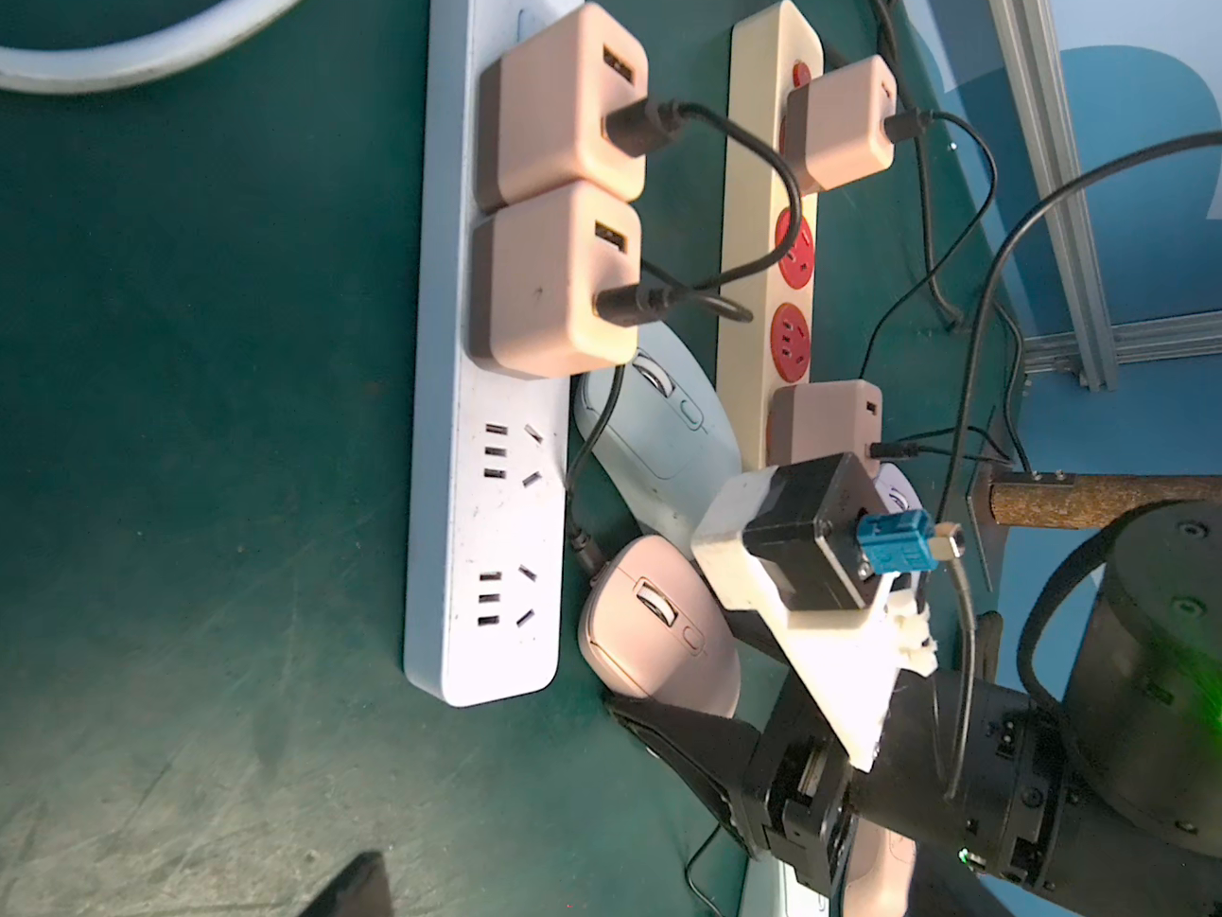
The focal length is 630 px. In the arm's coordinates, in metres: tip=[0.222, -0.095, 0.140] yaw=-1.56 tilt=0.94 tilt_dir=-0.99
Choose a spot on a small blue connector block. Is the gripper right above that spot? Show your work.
Small blue connector block: at (892, 536)
Where the gripper would land: (307, 685)
Error right in the picture ≈ 0.091 m
Error up in the picture ≈ 0.039 m
Picture right, in the arm's axes = (cos(yaw), sin(yaw)) = (cos(-1.56), sin(-1.56)) = (0.011, -1.000)
Picture up, in the arm's axes = (-sin(yaw), cos(yaw)) = (1.000, 0.011)
Move = error right · picture right + error up · picture up = 0.091 · (0.011, -1.000) + 0.039 · (1.000, 0.011) = (0.040, -0.091) m
Goal = tip + move = (0.222, -0.095) + (0.040, -0.091) = (0.262, -0.186) m
Length of the move = √(0.040² + (-0.091)²) = 0.099 m
Lined up (within 0.02 m)? 0.099 ≥ 0.02, so no
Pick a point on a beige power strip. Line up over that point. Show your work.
Beige power strip: at (778, 59)
Where the gripper would land: (307, 685)
Error right in the picture ≈ 0.200 m
Error up in the picture ≈ 0.242 m
Picture right, in the arm's axes = (cos(yaw), sin(yaw)) = (cos(-1.56), sin(-1.56)) = (0.011, -1.000)
Picture up, in the arm's axes = (-sin(yaw), cos(yaw)) = (1.000, 0.011)
Move = error right · picture right + error up · picture up = 0.200 · (0.011, -1.000) + 0.242 · (1.000, 0.011) = (0.244, -0.197) m
Goal = tip + move = (0.222, -0.095) + (0.244, -0.197) = (0.466, -0.292) m
Length of the move = √(0.244² + (-0.197)²) = 0.314 m
Lined up before moving (within 0.02 m)? 0.314 ≥ 0.02, so no
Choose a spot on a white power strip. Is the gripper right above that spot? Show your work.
White power strip: at (488, 430)
Where the gripper would land: (307, 685)
Error right in the picture ≈ 0.042 m
Error up in the picture ≈ 0.068 m
Picture right, in the arm's axes = (cos(yaw), sin(yaw)) = (cos(-1.56), sin(-1.56)) = (0.011, -1.000)
Picture up, in the arm's axes = (-sin(yaw), cos(yaw)) = (1.000, 0.011)
Move = error right · picture right + error up · picture up = 0.042 · (0.011, -1.000) + 0.068 · (1.000, 0.011) = (0.068, -0.041) m
Goal = tip + move = (0.222, -0.095) + (0.068, -0.041) = (0.290, -0.136) m
Length of the move = √(0.068² + (-0.041)²) = 0.079 m
Lined up (within 0.02 m)? 0.079 ≥ 0.02, so no
